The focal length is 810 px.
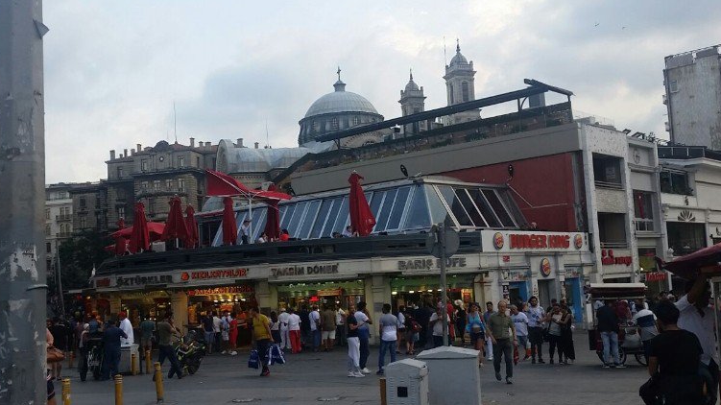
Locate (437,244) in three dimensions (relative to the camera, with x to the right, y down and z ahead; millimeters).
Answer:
(1256, 685, 13385)

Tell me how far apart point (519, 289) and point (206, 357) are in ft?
41.7

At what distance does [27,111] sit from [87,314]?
33.6 meters

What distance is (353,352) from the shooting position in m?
18.2

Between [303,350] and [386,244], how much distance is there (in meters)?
4.85

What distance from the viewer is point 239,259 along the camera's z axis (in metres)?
31.1

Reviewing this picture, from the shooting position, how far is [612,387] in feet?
50.0

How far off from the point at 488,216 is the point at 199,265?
12476mm

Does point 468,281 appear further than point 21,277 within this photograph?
Yes

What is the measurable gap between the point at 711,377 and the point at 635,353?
36.6 ft

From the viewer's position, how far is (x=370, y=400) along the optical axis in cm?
1404

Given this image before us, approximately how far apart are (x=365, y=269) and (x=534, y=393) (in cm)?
1461

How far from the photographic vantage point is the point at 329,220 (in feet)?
117

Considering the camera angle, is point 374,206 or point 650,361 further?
point 374,206

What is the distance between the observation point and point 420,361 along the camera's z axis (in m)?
11.6

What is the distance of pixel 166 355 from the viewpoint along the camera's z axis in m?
20.5

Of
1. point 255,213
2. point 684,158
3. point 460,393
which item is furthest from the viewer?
point 684,158

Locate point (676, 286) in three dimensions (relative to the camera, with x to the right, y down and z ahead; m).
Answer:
(7.89, 2.10, 20.67)

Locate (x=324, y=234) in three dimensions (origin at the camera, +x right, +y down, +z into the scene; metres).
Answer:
(-1.54, 1.39, 35.16)

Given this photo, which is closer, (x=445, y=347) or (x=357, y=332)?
(x=445, y=347)

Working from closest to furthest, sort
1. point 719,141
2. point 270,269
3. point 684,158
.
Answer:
point 270,269, point 684,158, point 719,141

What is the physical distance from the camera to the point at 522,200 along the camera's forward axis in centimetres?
3822

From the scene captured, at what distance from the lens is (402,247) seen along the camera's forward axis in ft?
96.3
